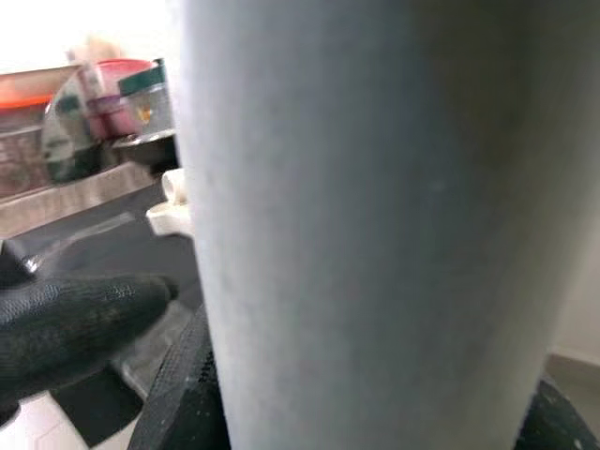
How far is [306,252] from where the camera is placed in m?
0.053

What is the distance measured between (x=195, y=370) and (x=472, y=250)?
50 mm

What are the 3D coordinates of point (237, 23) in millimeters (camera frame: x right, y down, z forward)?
(-8, -24, 47)

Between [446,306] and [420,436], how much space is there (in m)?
0.024

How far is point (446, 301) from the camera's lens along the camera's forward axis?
5.2cm

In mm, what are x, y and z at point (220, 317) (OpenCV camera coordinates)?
(-13, 16, 62)

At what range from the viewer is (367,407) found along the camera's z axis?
2.30 inches

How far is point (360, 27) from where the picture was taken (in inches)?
1.77

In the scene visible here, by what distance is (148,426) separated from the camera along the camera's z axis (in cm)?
6.1

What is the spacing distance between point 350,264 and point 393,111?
0.068 feet

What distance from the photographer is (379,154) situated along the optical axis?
0.048 metres

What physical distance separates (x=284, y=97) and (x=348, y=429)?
0.168ft

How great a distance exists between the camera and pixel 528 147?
49mm

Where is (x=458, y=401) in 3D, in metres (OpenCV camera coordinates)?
(0.025, 0.028, 0.058)

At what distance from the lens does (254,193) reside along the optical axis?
2.08 inches

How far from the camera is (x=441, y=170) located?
0.048 meters

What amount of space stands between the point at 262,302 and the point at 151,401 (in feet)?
0.093
